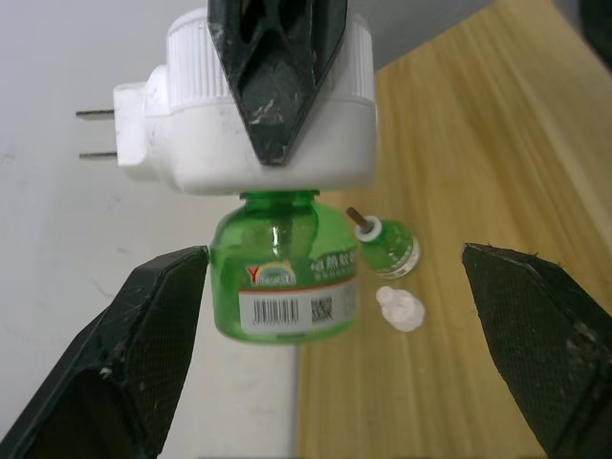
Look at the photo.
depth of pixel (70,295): 8 in
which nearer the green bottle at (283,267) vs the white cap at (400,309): the green bottle
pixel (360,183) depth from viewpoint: 4 in
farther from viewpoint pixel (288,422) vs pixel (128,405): pixel (288,422)
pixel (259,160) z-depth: 3 in
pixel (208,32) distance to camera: 3 in
